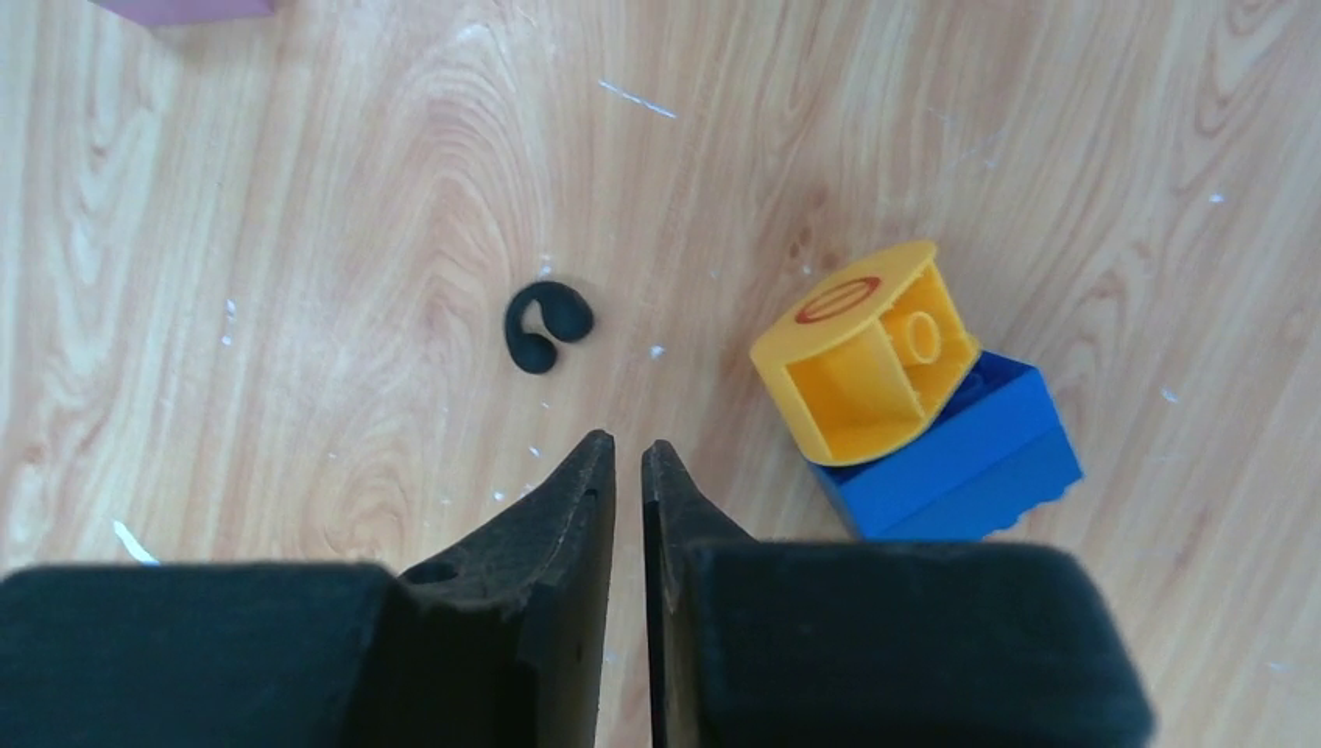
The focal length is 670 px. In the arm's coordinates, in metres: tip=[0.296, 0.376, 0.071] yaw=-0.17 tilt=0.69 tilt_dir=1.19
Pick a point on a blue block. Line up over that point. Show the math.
Blue block: pixel (988, 466)
Going straight down, the gripper lands at: (606, 394)
Offset right in the picture ≈ 0.103 m
Offset up in the picture ≈ -0.017 m
Picture right, in the arm's axes = (cos(yaw), sin(yaw)) = (cos(-0.17), sin(-0.17)) = (0.986, -0.169)
Picture up, in the arm's axes = (-sin(yaw), cos(yaw)) = (0.169, 0.986)
Move = offset right × picture right + offset up × picture up = 0.103 × (0.986, -0.169) + (-0.017) × (0.169, 0.986) = (0.099, -0.034) m
Goal = tip + move = (0.296, 0.376) + (0.099, -0.034) = (0.395, 0.342) m
Length of the move = √(0.099² + (-0.034)²) = 0.105 m
Already lined up (within 0.02 m)? 0.105 ≥ 0.02, so no
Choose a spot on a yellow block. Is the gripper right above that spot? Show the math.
Yellow block: pixel (865, 357)
Going straight down, the gripper lands at: (606, 394)
Offset right in the picture ≈ 0.058 m
Offset up in the picture ≈ 0.018 m
Picture right, in the arm's axes = (cos(yaw), sin(yaw)) = (cos(-0.17), sin(-0.17)) = (0.986, -0.169)
Picture up, in the arm's axes = (-sin(yaw), cos(yaw)) = (0.169, 0.986)
Move = offset right × picture right + offset up × picture up = 0.058 × (0.986, -0.169) + 0.018 × (0.169, 0.986) = (0.060, 0.008) m
Goal = tip + move = (0.296, 0.376) + (0.060, 0.008) = (0.356, 0.384) m
Length of the move = √(0.060² + 0.008²) = 0.061 m
Lined up (within 0.02 m)? 0.061 ≥ 0.02, so no
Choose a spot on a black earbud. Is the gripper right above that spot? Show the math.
Black earbud: pixel (566, 312)
Going straight down, the gripper lands at: (606, 394)
Offset right in the picture ≈ -0.011 m
Offset up in the picture ≈ 0.025 m
Picture right, in the arm's axes = (cos(yaw), sin(yaw)) = (cos(-0.17), sin(-0.17)) = (0.986, -0.169)
Picture up, in the arm's axes = (-sin(yaw), cos(yaw)) = (0.169, 0.986)
Move = offset right × picture right + offset up × picture up = -0.011 × (0.986, -0.169) + 0.025 × (0.169, 0.986) = (-0.007, 0.027) m
Goal = tip + move = (0.296, 0.376) + (-0.007, 0.027) = (0.289, 0.403) m
Length of the move = √((-0.007)² + 0.027²) = 0.028 m
Lined up (within 0.02 m)? 0.028 ≥ 0.02, so no
